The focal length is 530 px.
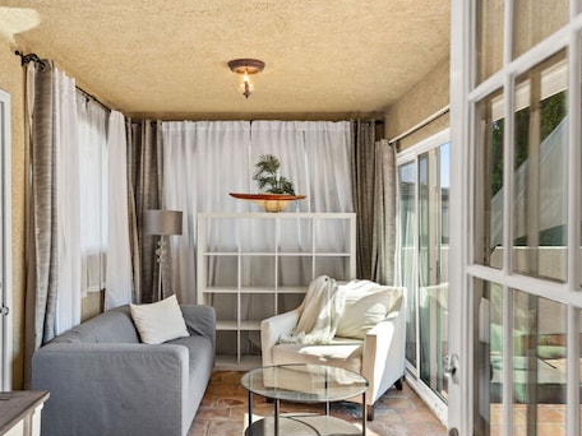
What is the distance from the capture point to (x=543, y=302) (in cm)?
84

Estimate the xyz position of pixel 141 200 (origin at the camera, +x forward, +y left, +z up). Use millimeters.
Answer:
(5423, 1542, 177)

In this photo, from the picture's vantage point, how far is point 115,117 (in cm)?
495

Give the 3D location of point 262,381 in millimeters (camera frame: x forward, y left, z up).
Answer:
(3284, 179, -1011)

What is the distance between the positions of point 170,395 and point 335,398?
0.94 metres

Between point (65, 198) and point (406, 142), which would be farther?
point (406, 142)

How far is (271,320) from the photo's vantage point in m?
4.21

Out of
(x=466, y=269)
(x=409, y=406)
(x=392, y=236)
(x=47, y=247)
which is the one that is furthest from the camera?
(x=392, y=236)

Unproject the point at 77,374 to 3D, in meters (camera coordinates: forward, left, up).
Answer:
(2.95, 1.21, -0.88)

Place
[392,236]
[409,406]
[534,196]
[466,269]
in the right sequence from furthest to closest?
[392,236]
[409,406]
[466,269]
[534,196]

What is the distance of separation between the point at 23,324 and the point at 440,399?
2.92 meters

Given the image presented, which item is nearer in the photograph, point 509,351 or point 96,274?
point 509,351

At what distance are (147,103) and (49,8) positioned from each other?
2274 mm

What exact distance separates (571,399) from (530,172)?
354 millimetres

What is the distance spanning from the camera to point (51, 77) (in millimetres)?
3402

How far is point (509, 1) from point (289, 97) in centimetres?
395

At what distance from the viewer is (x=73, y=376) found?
2.95m

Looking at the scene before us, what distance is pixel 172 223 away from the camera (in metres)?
4.95

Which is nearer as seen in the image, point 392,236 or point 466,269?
point 466,269

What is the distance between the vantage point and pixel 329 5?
2.77 metres

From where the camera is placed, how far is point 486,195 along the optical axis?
1.07m

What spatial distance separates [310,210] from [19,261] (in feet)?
9.69

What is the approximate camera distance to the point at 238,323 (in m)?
5.10
